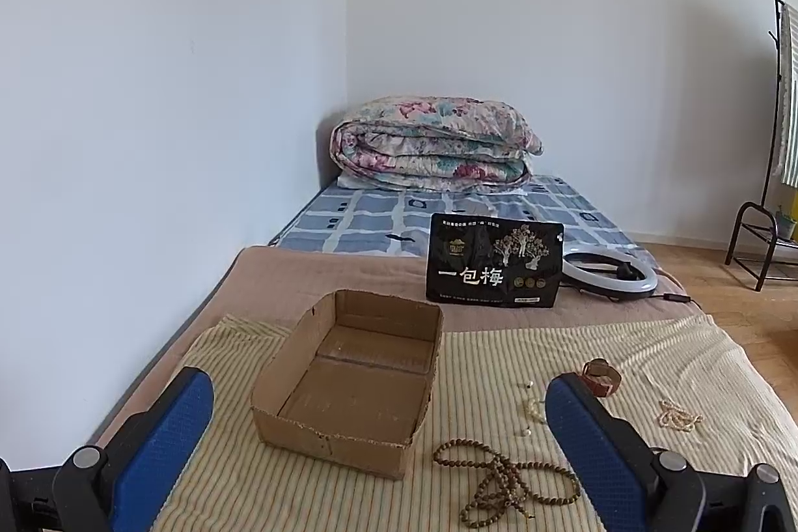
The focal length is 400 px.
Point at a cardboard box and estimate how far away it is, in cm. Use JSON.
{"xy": [343, 393], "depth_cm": 46.6}
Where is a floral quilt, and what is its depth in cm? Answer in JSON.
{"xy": [394, 143], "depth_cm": 133.5}
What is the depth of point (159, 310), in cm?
54.0
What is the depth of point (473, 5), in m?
1.50
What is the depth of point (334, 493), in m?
0.34
